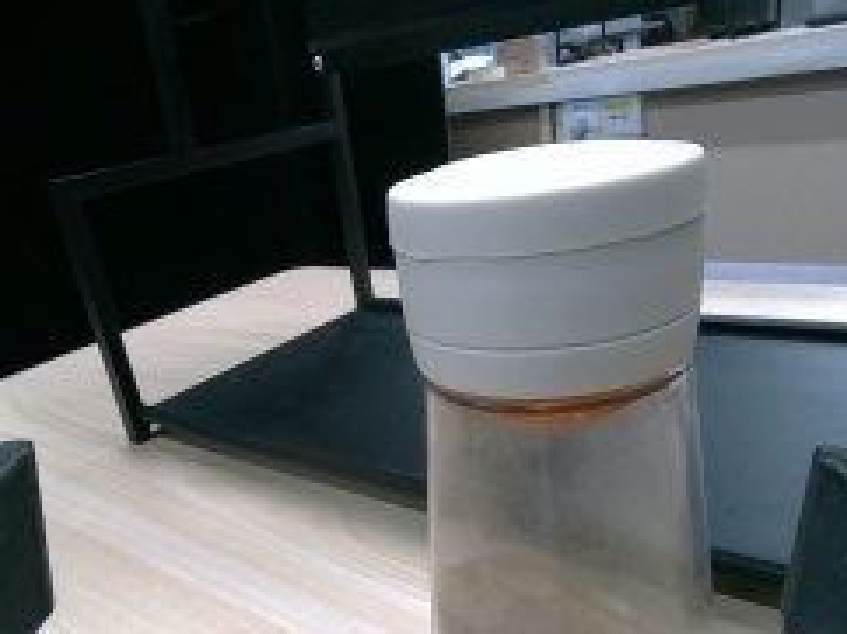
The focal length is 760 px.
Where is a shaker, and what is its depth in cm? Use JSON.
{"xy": [561, 467], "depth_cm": 14.3}
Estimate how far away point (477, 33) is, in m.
0.385
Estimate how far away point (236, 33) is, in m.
1.548
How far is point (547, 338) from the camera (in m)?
0.130
